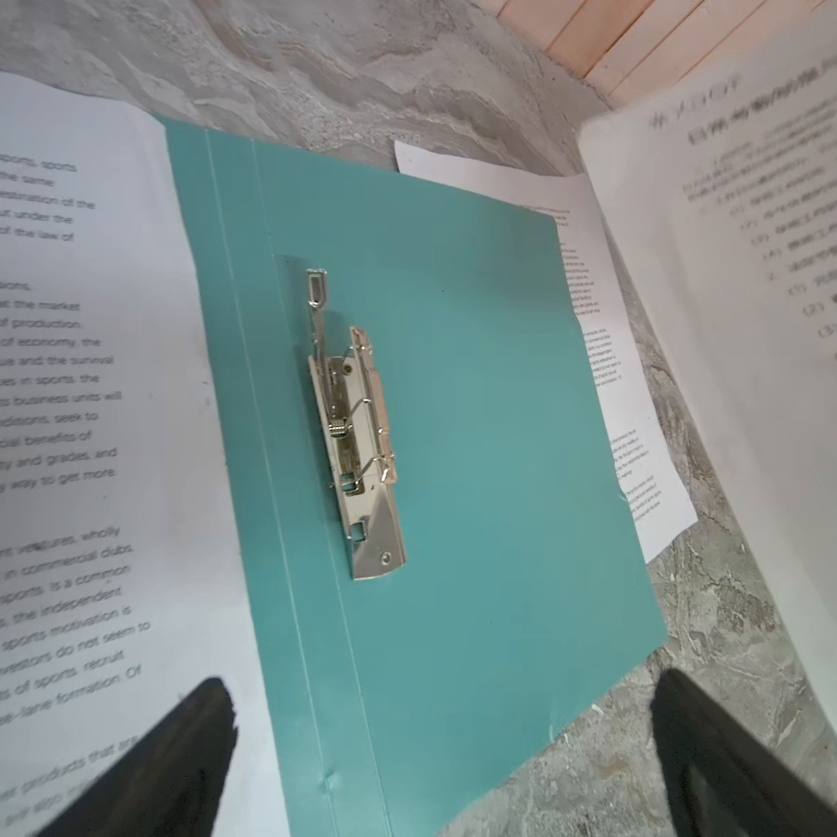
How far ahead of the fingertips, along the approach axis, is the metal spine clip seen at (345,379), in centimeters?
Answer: Around 14.1 centimeters.
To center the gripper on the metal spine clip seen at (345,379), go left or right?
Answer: Left.
